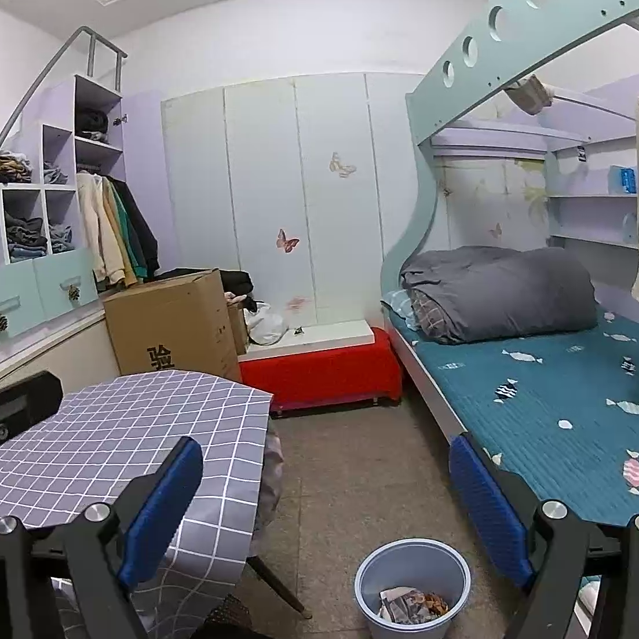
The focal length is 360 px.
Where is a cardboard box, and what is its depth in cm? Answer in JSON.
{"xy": [236, 310], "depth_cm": 170.8}
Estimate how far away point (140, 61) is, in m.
1.456
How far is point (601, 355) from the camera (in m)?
1.068
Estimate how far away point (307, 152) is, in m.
1.739
